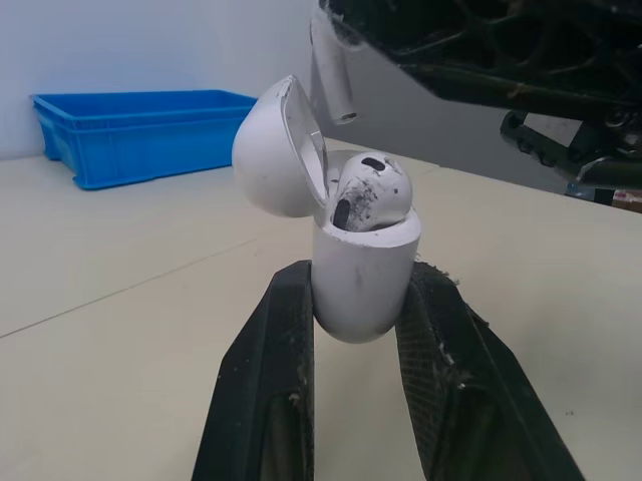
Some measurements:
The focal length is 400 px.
camera-to-lid at (281,150) distance:
64 mm.
the earbud case at (362,273) camera depth:
71 mm.
the earbud case at (362,273) / the lid at (281,150) distance:
26 mm.
